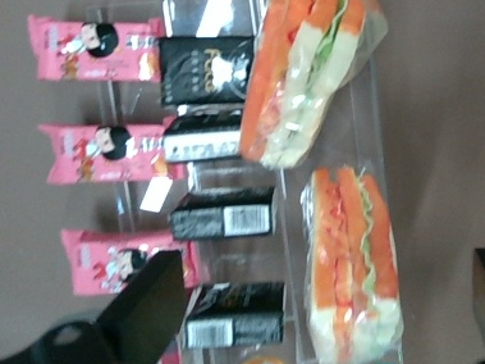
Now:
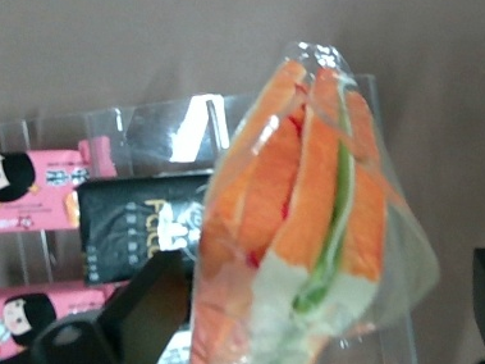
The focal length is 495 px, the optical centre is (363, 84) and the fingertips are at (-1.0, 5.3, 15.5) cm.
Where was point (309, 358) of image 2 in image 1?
[315, 117]
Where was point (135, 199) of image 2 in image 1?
[197, 48]
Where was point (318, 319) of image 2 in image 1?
[324, 73]
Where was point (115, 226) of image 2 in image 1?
[183, 65]
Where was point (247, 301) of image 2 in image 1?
[284, 69]
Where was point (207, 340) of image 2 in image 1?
[256, 106]
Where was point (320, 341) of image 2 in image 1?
[324, 95]
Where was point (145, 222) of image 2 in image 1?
[203, 64]
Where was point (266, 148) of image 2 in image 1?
out of view
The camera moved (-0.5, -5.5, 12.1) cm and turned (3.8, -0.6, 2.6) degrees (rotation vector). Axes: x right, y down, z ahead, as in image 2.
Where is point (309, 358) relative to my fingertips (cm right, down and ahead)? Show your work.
Same point in image 1: (315, 117)
Lens distortion: small
With the camera's turn undone = (315, 117) rotated by (-3.8, 0.6, -2.6) degrees = (322, 152)
Shift in y = 152 - 358 = -206 px
Pixels from centre = 152 - 84 = 68 px
Depth = (focal length · move down - pixels from centre · move ahead) / shift = (495 · (-5.5) - 68 · 12.1) / (-206) = (-2722.5 - 822.8) / (-206) = -3545.3 / (-206) = 17.2 cm
Right of the camera = (x - centre x) · depth / focal length = (309 - 363) · 17.2 / 495 = -1.9 cm
Down from the camera = (y - centre y) · depth / focal length = (358 - 84) · 17.2 / 495 = 9.5 cm
From the fingertips = (right, down, depth) - fingertips = (-1.9, 9.5, 17.2) - (-1.0, 5.3, 15.5) = (-0.9, 4.2, 1.7) cm
Would closing now pinch that exact spot? no
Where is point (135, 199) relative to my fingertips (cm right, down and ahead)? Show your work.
Same point in image 1: (197, 48)
Lens distortion: small
With the camera's turn undone = (197, 48) rotated by (-3.8, 0.6, -2.6) degrees = (202, 88)
Shift in y = 88 - 199 = -111 px
Pixels from centre = 88 - 84 = 4 px
Depth = (focal length · move down - pixels from centre · move ahead) / shift = (495 · (-5.5) - 4 · 12.1) / (-111) = (-2722.5 - 48.4) / (-111) = -2770.9 / (-111) = 25.0 cm
Right of the camera ≈ -11.7 cm
Down from the camera ≈ 5.9 cm
From the fingertips = (right, down, depth) - fingertips = (-11.7, 5.9, 25.0) - (-1.0, 5.3, 15.5) = (-10.7, 0.6, 9.5) cm
Would closing now pinch that exact spot? no
